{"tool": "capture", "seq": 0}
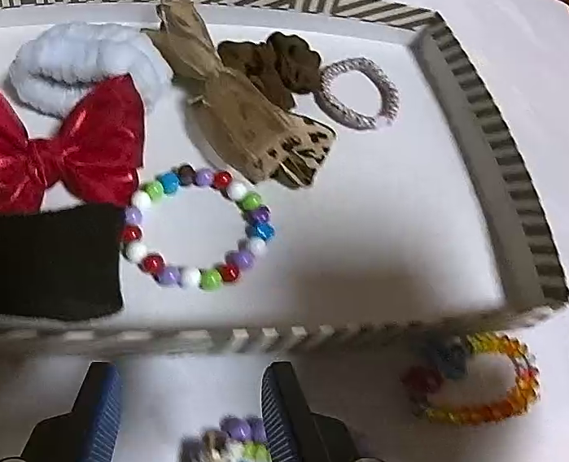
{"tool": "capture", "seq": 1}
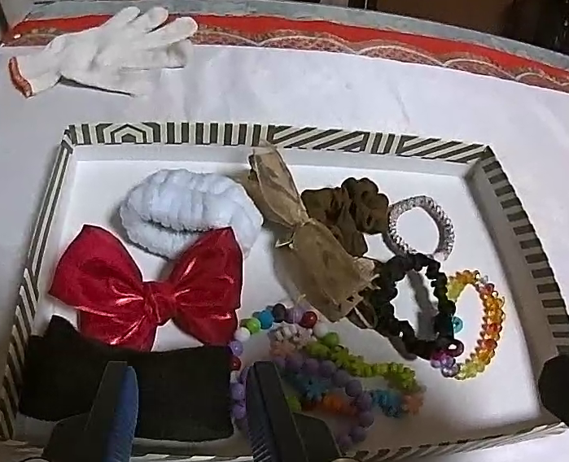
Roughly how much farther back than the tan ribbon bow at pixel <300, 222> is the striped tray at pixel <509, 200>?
Depth difference is 48 mm.
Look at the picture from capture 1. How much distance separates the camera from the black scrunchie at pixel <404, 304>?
Its depth is about 314 mm.
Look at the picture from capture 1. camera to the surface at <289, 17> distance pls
Around 545 mm.
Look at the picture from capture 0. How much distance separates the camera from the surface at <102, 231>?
It's about 187 mm away.
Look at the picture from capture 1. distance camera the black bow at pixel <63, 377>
I'd estimate 217 mm.
